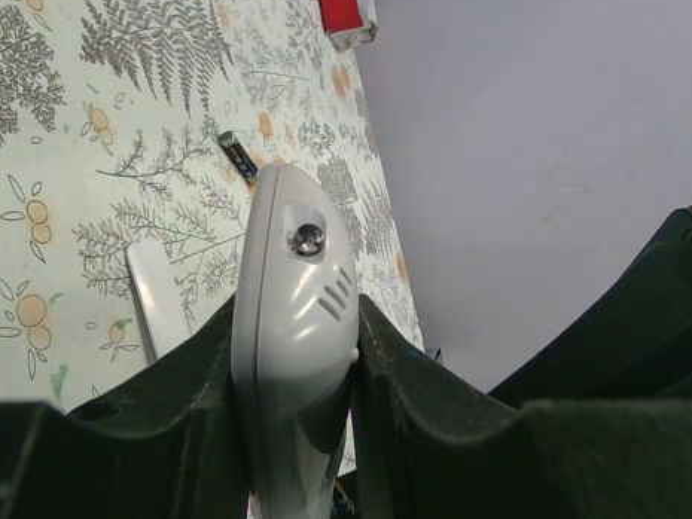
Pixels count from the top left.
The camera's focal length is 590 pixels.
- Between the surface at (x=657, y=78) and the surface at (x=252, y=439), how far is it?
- about 73.4 centimeters
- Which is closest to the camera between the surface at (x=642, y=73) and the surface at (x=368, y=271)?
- the surface at (x=368, y=271)
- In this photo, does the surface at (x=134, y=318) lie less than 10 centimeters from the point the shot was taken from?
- nope
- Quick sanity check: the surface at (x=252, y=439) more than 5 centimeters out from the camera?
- yep
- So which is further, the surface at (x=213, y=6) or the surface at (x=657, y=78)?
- the surface at (x=657, y=78)
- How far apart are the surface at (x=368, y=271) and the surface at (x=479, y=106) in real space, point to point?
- about 29.8 centimeters
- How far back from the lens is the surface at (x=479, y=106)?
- about 74.8 centimeters
